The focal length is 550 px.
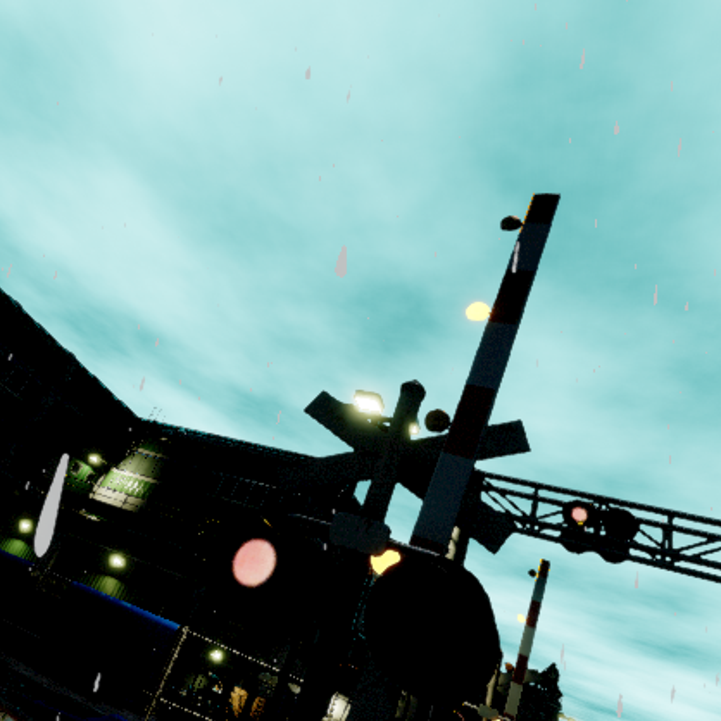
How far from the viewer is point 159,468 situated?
37.8m

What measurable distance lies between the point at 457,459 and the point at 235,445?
108 feet

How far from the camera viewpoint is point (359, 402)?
598 inches

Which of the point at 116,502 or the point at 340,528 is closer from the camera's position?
the point at 340,528

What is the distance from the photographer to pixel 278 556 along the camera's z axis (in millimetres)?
3514

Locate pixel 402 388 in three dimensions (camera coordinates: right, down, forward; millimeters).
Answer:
(330, 246, 4484)

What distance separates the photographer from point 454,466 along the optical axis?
159 inches

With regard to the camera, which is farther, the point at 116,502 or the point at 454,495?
the point at 116,502

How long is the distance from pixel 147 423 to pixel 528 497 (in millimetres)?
33182

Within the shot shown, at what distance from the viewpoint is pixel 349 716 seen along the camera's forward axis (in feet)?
10.6

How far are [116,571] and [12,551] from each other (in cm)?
664

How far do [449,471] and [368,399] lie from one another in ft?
35.6

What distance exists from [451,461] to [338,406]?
1.16 m

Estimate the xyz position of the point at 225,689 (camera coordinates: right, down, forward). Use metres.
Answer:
(-5.38, 13.05, 21.38)

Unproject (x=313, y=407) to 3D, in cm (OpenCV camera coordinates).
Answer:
(-43, 44, 484)

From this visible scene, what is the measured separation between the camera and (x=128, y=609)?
14627mm

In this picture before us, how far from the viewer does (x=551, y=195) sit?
5.48 metres

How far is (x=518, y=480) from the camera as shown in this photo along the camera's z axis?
1364cm

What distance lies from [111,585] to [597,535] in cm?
2141

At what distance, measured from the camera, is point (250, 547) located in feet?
12.3
